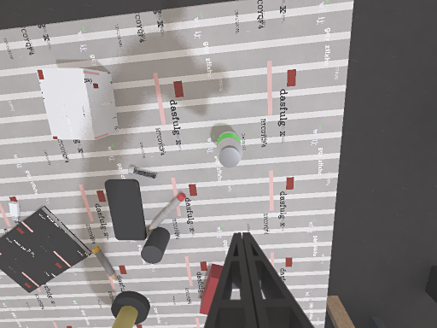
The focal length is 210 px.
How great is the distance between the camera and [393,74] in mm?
1053

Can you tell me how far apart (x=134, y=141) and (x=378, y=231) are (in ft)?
5.12

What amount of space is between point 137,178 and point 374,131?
1.25 metres

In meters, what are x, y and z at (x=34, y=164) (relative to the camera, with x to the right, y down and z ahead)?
(-0.364, 0.001, 0.420)

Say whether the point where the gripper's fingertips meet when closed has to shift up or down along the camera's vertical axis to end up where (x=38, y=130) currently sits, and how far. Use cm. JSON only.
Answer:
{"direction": "up", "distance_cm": 11.3}

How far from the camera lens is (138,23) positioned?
337mm

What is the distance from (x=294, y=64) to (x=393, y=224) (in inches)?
57.73

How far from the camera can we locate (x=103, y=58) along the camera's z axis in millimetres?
355

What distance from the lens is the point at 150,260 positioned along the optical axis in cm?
41.1

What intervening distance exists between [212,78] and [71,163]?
12.54 inches

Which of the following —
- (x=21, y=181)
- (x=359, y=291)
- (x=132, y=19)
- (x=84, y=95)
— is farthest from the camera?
(x=359, y=291)

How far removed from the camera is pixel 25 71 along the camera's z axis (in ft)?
1.20

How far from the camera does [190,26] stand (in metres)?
0.34

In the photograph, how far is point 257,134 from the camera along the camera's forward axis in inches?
15.18

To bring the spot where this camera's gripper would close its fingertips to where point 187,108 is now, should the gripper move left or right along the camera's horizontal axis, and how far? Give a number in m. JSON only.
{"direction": "left", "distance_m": 0.069}

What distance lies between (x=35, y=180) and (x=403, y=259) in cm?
194.4

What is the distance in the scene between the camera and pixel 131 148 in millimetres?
402

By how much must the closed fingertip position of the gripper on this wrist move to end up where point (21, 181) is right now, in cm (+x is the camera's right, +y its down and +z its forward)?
(-41.6, -1.4, 29.7)

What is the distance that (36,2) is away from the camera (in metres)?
1.01

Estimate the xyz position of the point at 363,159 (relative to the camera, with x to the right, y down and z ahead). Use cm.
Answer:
(81.2, -2.6, 119.3)

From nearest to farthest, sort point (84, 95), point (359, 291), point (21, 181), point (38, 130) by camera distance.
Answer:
point (84, 95)
point (38, 130)
point (21, 181)
point (359, 291)

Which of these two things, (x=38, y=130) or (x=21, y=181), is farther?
(x=21, y=181)

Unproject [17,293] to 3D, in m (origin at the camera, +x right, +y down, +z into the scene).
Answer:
(-0.505, 0.325, 0.533)

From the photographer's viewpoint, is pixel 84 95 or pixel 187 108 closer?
pixel 84 95

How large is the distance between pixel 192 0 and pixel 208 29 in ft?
2.80

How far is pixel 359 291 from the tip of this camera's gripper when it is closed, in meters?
1.87
